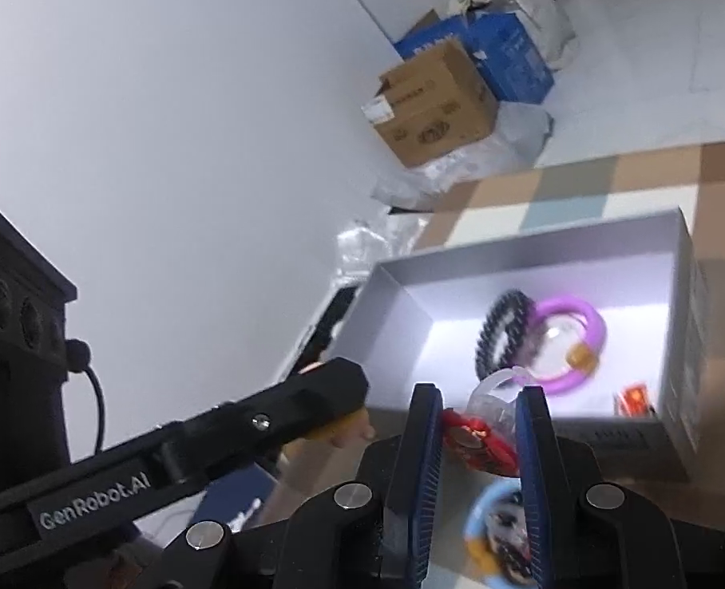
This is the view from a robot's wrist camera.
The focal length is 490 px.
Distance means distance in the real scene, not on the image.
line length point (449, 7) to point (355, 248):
845 millimetres
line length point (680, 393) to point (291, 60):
1196 millimetres
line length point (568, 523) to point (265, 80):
1185 millimetres
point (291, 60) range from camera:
1124 millimetres
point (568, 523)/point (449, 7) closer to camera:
Point (568, 523)
